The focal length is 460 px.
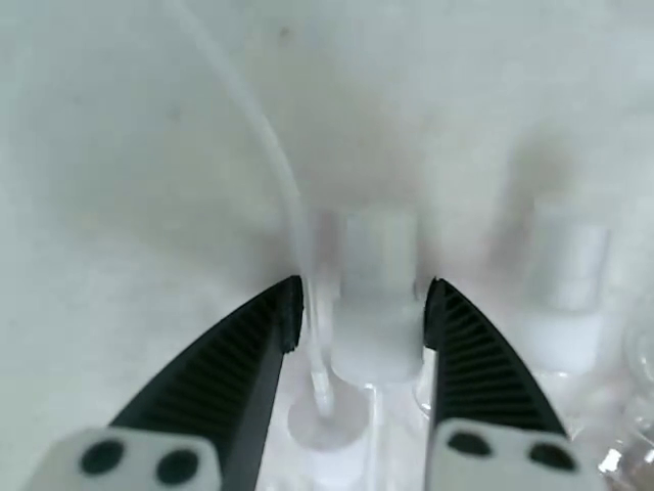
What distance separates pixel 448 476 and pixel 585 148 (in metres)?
0.090

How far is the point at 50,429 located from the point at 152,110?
104mm

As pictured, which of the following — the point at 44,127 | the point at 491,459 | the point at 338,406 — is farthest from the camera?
the point at 338,406

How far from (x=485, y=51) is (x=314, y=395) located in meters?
0.109

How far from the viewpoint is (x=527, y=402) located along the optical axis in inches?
3.53

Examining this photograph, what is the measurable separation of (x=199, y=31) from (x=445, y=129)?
0.200 ft

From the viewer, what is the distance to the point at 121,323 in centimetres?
12.9

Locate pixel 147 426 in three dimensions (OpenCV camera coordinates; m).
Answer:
(-0.035, 0.033, 0.086)

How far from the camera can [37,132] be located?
108mm

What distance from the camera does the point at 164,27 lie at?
10.2 cm

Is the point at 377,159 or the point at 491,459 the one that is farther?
the point at 377,159

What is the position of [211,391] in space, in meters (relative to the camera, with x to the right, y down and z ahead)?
(-0.025, 0.029, 0.094)

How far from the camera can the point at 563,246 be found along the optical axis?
0.122m

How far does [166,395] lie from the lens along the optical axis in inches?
3.62

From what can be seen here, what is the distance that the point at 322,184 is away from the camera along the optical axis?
0.387 feet

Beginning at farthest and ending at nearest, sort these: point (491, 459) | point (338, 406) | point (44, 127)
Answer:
point (338, 406)
point (44, 127)
point (491, 459)

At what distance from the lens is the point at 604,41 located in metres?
0.109

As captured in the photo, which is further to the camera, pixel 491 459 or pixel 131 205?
pixel 131 205

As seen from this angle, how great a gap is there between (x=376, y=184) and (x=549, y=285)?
0.180 ft

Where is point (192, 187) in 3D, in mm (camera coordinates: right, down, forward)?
(-36, -15, 116)

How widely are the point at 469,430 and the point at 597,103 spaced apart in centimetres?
8.6

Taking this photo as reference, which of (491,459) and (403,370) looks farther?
(403,370)

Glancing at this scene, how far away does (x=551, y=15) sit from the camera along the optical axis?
0.105 m
